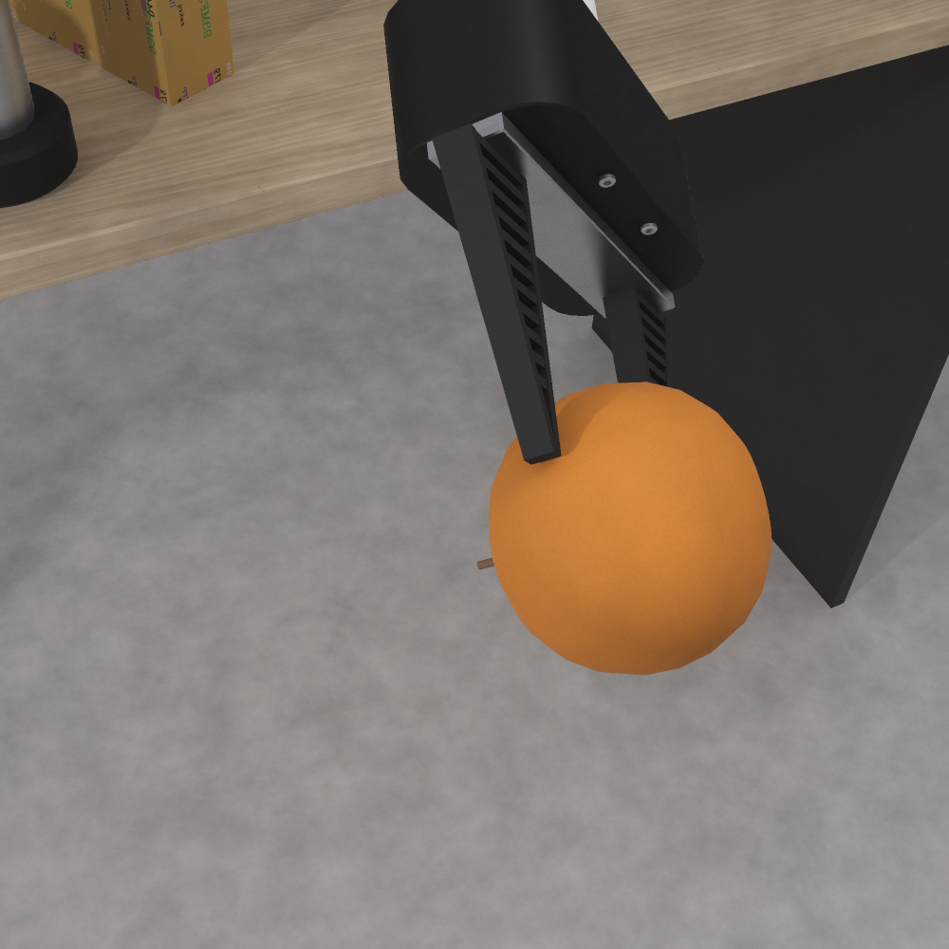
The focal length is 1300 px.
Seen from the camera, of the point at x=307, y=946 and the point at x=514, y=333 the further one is the point at x=307, y=946.
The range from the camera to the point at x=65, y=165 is 78 cm.
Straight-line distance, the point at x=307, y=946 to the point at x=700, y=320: 89 cm.
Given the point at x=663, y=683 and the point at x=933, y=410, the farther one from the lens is the point at x=933, y=410.
